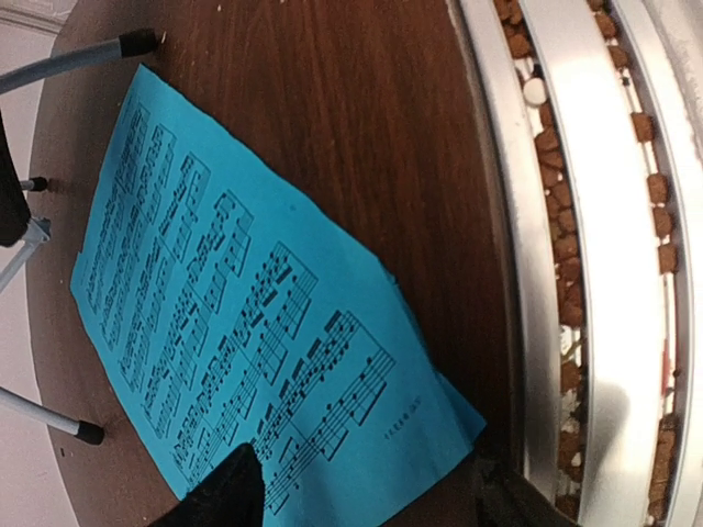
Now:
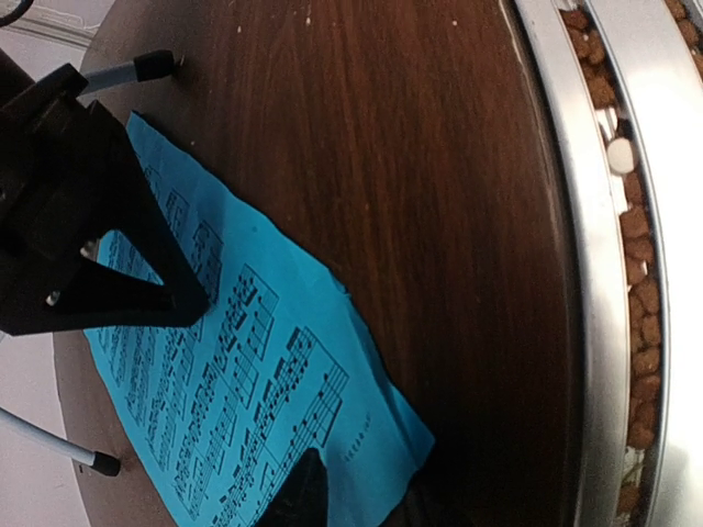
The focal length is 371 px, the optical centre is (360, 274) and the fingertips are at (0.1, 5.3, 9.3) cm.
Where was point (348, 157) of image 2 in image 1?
[317, 106]
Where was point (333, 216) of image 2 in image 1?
[304, 153]
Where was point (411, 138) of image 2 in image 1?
[367, 87]
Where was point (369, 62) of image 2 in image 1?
[334, 30]
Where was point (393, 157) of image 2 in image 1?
[353, 102]
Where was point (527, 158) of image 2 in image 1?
[459, 95]
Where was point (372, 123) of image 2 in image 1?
[337, 78]
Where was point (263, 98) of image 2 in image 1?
[242, 64]
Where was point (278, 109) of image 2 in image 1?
[256, 72]
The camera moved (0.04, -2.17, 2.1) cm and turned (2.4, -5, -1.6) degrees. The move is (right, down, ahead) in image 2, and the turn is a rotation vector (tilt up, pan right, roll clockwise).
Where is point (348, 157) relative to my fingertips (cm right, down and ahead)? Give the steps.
Match in image 1: (317, 106)
Lens distortion: too large to triangulate
Estimated depth ≈ 11.1 cm
Right of the camera = (x - centre x) × depth / focal length = (348 - 360) × 11.1 / 371 = -0.4 cm
Down from the camera = (y - centre y) × depth / focal length = (157 - 274) × 11.1 / 371 = -3.5 cm
Offset = (right, down, depth) - fingertips = (-0.4, -3.5, 11.1) - (0.1, 5.3, 9.3) = (-0.5, -8.8, 1.8) cm
Between the fingers? no
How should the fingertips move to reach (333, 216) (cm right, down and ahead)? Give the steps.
Match in image 1: (304, 153)
Lens distortion: too large to triangulate
Estimated depth ≈ 11.4 cm
Right of the camera = (x - centre x) × depth / focal length = (333 - 360) × 11.4 / 371 = -0.8 cm
Down from the camera = (y - centre y) × depth / focal length = (216 - 274) × 11.4 / 371 = -1.8 cm
Offset = (right, down, depth) - fingertips = (-0.8, -1.8, 11.4) - (0.1, 5.3, 9.3) = (-0.9, -7.1, 2.1) cm
Between the fingers? no
